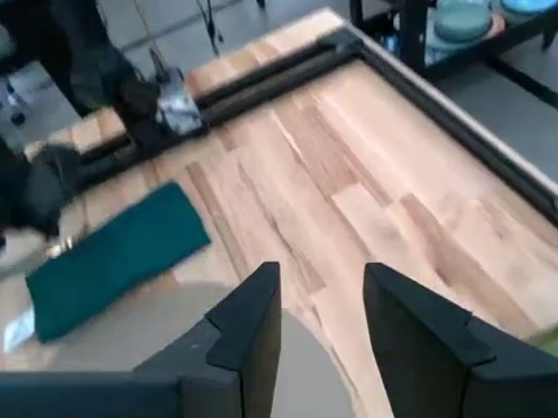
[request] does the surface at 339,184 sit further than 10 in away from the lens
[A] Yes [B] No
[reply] A
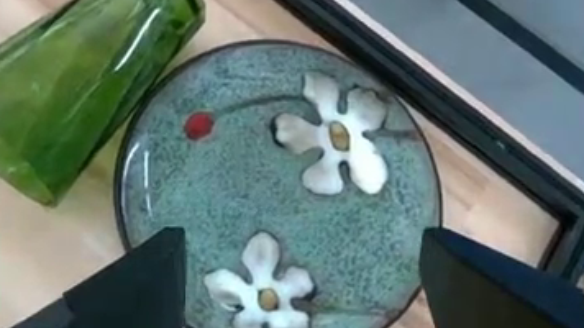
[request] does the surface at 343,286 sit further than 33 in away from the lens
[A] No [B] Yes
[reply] A
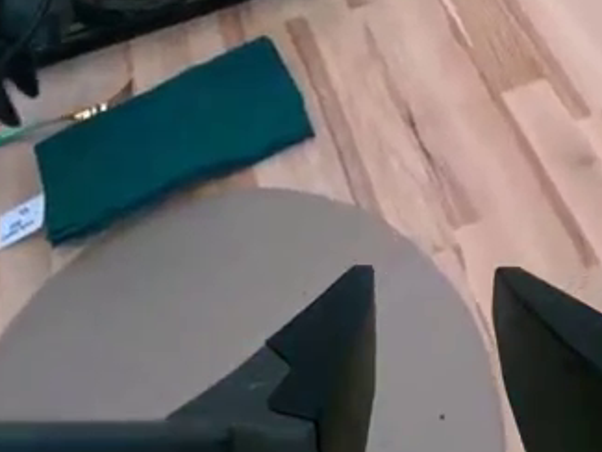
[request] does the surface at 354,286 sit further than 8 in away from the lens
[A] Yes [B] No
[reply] B
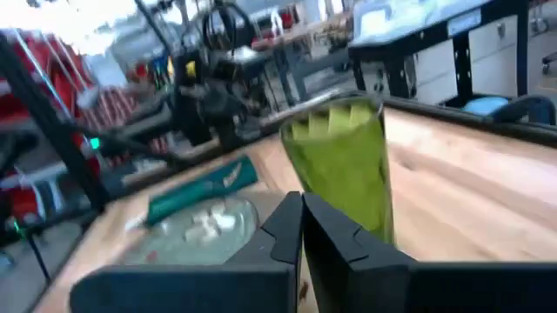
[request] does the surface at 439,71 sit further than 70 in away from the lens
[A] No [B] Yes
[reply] B
